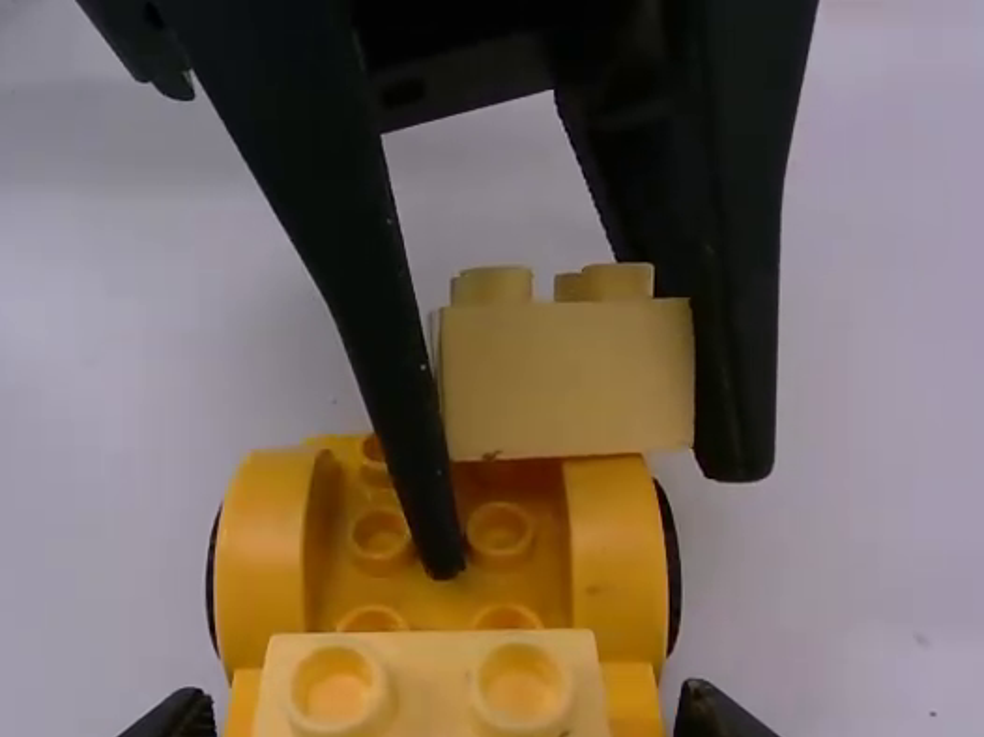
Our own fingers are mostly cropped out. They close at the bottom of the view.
What is the projected distance from the fingertips to the pale yellow block at <565, 380> along the approach direction? (in inches) Roughly 0.6 in
What's the along-axis gap between the gripper tips and the open studs at <498, 532>? (in inches) Roughly 0.5 in
Tell me the sideways offset of the open studs at <498, 532> relative to the end effector. (in inches) 0.3 in right
Is the pale yellow block at <565, 380> left or right of the robot hand? Right
Self-check: in my camera frame, up or down to aim at the pale yellow block at <565, 380>? Up
